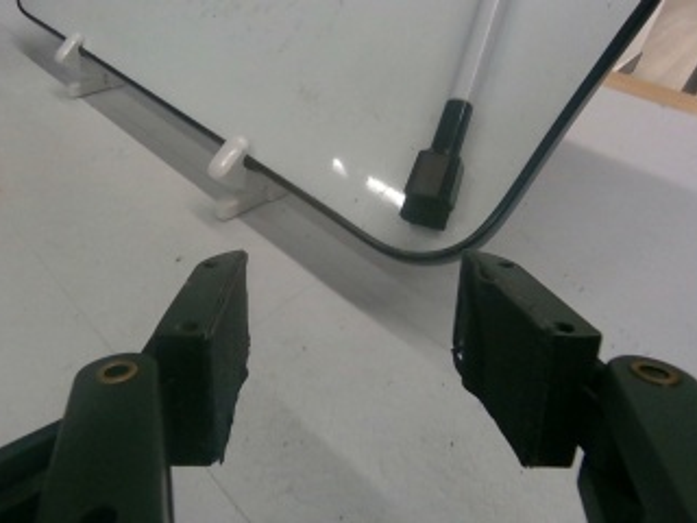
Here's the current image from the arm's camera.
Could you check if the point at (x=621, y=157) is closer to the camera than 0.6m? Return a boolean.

true

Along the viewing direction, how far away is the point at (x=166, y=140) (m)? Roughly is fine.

approximately 0.27m

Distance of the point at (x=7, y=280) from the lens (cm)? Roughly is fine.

approximately 19cm

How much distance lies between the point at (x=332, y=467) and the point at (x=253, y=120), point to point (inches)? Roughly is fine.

approximately 6in

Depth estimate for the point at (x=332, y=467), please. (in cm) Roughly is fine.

approximately 15cm

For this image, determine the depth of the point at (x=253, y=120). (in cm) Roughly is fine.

approximately 21cm

